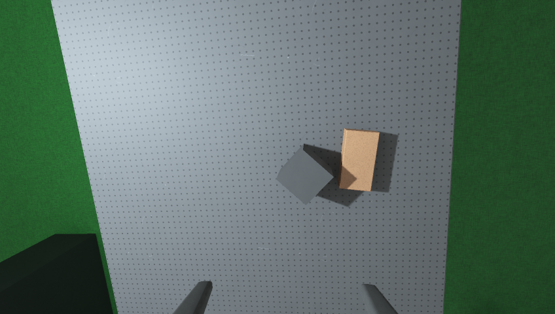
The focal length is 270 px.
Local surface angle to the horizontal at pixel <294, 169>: 0 deg
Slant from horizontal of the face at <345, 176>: 1 deg
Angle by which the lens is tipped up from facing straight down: 14 deg
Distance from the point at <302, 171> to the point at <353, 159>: 6.6 centimeters
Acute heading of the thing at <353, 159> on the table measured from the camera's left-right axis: 86 deg
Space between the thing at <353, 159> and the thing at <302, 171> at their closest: 1.1 centimeters
